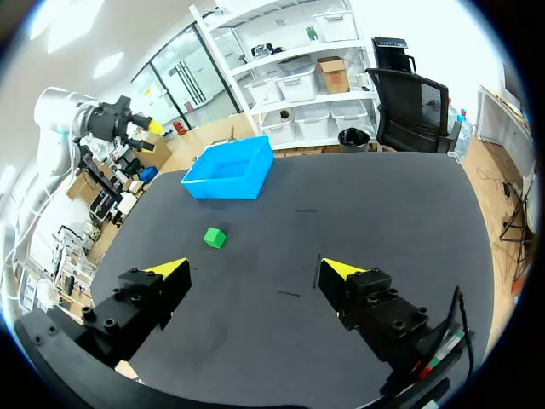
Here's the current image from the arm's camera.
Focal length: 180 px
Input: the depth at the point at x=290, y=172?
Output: ~17.1 inches
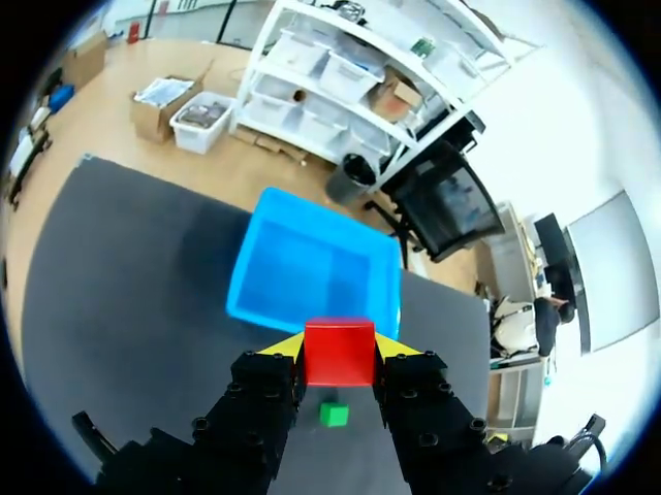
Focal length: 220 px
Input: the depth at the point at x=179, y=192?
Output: ~10.3 inches
